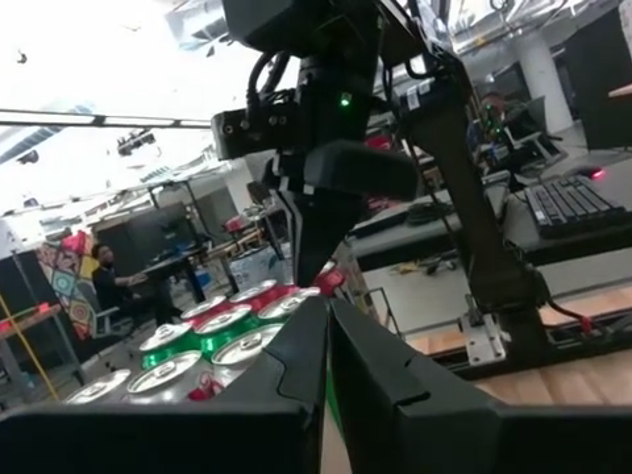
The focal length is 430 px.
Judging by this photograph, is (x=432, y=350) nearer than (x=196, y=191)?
Yes

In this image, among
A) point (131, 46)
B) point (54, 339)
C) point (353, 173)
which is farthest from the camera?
point (54, 339)

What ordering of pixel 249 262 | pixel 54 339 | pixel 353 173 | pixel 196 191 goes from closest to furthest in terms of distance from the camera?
pixel 353 173, pixel 249 262, pixel 54 339, pixel 196 191

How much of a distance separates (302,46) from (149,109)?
165.32 inches

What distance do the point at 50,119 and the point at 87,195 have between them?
184.8 cm

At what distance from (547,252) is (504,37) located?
480.8 centimetres

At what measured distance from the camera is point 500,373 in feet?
2.024

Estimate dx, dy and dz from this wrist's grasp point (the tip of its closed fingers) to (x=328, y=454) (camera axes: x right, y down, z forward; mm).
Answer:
(5, 120, 163)

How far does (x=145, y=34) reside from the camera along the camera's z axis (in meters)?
3.497

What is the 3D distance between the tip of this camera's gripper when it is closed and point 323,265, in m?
0.213

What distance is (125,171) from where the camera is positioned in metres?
4.857

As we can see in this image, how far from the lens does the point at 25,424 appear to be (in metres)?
0.033

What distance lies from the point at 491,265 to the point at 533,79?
5.033 meters

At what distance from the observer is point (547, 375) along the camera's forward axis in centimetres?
57.8

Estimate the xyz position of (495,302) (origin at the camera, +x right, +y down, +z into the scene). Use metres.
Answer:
(0.244, 0.089, 0.595)

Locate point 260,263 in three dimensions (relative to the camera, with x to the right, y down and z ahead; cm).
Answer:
(-6.5, 3.1, 48.6)

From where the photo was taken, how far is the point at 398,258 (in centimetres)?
105.4

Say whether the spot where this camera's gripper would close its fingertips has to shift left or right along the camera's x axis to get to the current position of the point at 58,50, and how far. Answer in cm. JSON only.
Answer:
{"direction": "left", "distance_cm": 199.2}

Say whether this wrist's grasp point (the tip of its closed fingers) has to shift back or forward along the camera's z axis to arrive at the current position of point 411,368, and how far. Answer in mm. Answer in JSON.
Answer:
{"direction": "back", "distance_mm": 41}

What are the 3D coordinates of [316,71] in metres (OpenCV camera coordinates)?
(0.000, -0.115, 0.297)

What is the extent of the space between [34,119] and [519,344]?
345.2 cm

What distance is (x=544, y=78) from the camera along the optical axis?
475.9cm

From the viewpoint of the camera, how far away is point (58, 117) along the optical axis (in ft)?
10.462

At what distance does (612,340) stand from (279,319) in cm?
48.5

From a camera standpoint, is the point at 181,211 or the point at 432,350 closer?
the point at 432,350

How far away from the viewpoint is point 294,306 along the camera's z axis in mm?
327

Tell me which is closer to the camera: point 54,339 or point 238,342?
point 238,342
